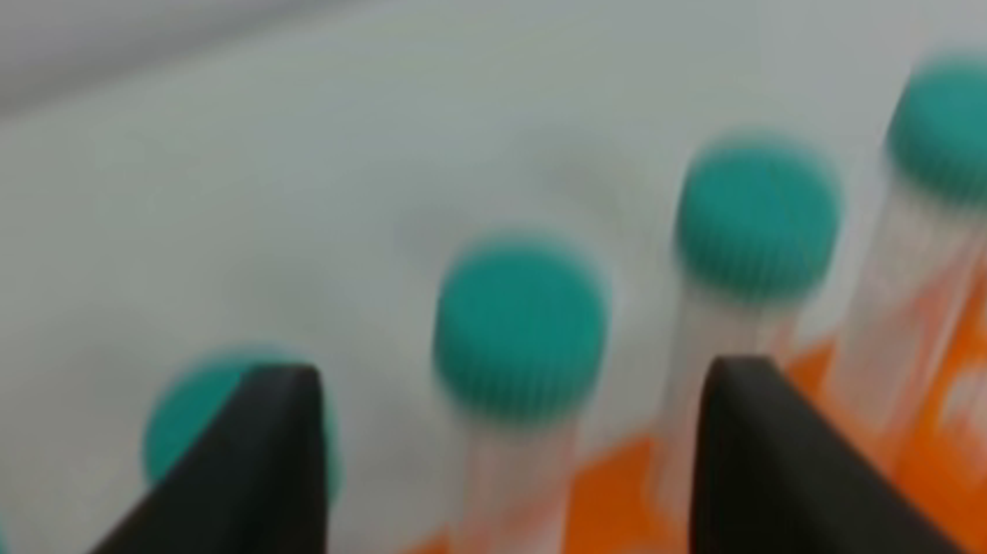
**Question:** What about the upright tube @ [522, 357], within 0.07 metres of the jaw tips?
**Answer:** Yes

